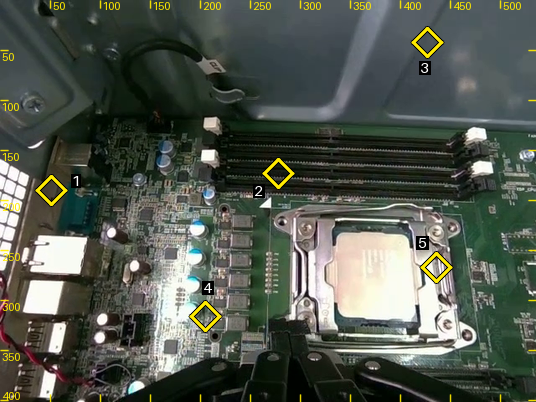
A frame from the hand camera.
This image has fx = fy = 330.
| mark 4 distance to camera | 16.7 cm |
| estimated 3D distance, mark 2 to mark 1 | 11.6 cm |
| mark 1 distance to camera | 16.1 cm |
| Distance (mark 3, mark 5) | 10.8 cm |
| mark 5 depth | 16.9 cm |
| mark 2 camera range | 18.8 cm |
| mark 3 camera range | 14.2 cm |
